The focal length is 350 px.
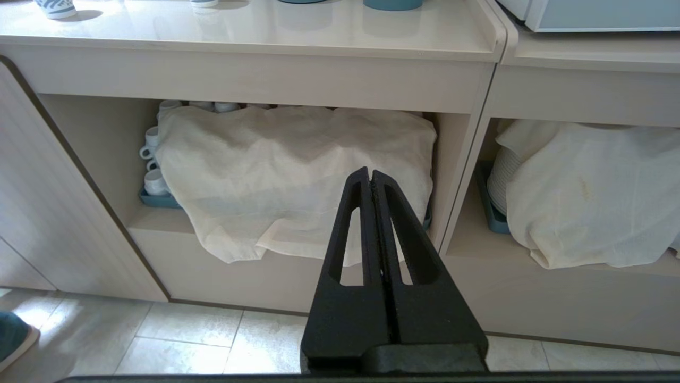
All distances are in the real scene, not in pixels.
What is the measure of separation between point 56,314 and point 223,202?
0.806 m

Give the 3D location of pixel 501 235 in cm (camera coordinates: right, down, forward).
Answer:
(41.1, 10.5, 89.5)

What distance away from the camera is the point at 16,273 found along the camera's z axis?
3.749 feet

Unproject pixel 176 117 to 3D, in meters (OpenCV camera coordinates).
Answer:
(-0.445, -0.204, 0.915)

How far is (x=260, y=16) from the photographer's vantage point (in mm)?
638

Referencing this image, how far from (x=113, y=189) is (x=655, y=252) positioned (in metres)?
1.325

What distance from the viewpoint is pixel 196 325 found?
112.7 cm

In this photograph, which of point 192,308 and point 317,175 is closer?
point 317,175

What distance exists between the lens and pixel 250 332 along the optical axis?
1112 millimetres

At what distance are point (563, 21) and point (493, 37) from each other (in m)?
0.122

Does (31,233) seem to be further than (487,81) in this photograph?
Yes

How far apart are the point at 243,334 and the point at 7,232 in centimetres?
73.5

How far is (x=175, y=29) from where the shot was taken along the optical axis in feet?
1.935

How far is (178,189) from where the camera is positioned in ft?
2.910

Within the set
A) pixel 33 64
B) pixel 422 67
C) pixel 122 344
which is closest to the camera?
pixel 422 67

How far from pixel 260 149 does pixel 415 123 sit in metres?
0.388

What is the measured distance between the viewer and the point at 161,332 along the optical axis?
3.651 ft

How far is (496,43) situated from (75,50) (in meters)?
0.678

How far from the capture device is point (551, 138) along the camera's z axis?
717 millimetres

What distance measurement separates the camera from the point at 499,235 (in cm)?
89.6

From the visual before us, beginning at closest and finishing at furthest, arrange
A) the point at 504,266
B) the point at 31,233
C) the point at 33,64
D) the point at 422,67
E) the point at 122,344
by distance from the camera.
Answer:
the point at 422,67 < the point at 33,64 < the point at 504,266 < the point at 31,233 < the point at 122,344

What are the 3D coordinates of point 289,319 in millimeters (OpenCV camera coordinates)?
(-176, 412, 1140)

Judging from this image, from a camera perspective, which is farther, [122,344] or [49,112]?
[122,344]
